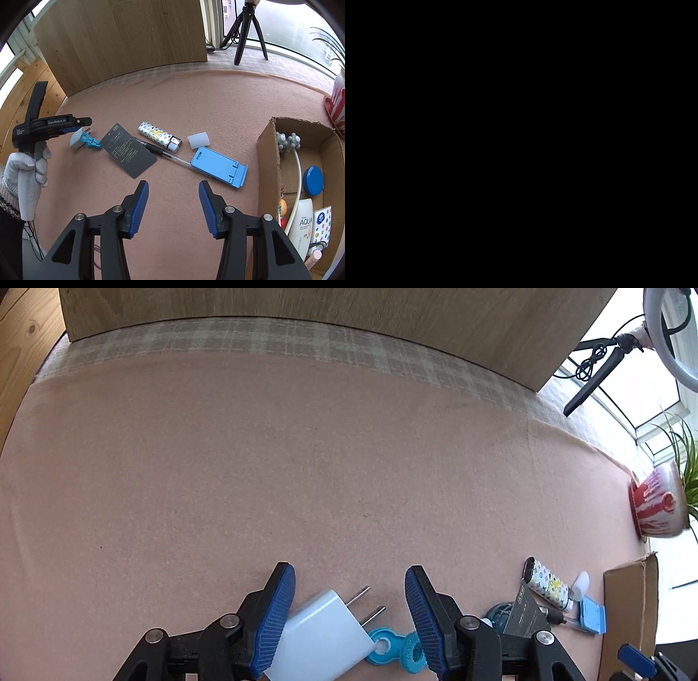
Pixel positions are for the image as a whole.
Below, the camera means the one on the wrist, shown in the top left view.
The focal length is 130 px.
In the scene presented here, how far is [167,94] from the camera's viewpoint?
0.850 feet

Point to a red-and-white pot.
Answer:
[338,103]

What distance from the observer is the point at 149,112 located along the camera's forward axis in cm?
24.9

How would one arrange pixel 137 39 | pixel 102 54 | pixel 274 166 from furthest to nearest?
pixel 102 54 → pixel 137 39 → pixel 274 166

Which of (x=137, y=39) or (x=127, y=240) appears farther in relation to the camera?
(x=137, y=39)

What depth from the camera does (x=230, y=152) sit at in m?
0.186

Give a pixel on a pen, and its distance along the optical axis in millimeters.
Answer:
(164, 151), 200 millimeters

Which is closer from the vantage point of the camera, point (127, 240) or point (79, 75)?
point (127, 240)

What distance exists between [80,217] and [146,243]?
0.135 metres

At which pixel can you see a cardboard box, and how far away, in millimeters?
[267, 137], 136 millimeters

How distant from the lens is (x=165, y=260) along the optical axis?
0.140 m

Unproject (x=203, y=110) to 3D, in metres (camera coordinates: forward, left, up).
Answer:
(0.225, -0.053, 0.069)

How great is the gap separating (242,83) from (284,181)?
214 mm

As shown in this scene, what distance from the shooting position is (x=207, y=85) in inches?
9.75

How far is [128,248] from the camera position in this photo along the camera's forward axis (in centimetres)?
15.5

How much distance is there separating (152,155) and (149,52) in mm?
281

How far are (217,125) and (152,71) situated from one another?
237 mm

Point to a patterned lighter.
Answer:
(159,136)

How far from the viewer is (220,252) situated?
0.132 m

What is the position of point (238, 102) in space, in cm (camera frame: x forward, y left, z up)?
(21.8, -12.2, 8.8)

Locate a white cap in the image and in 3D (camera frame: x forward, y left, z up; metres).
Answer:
(198, 140), at (0.193, -0.037, 0.014)

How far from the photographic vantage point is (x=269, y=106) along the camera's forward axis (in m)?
0.201

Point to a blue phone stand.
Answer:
(217, 166)
